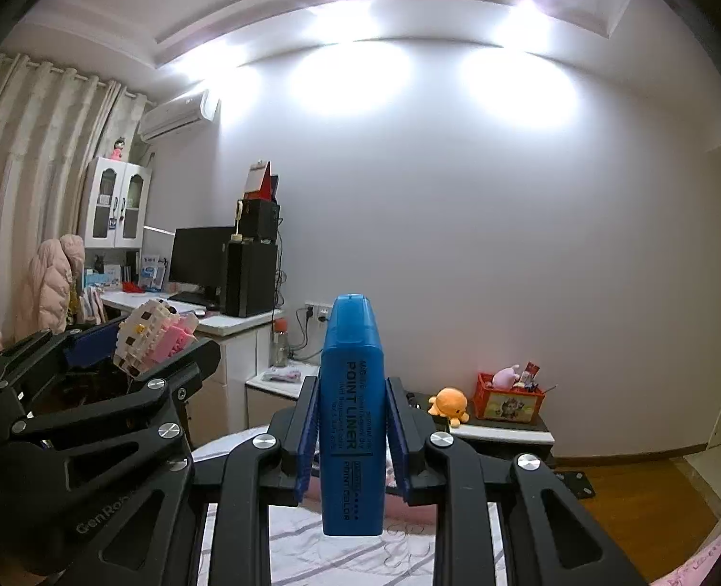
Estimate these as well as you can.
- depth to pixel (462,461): 7 cm
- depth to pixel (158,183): 185 cm
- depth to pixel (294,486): 6 cm
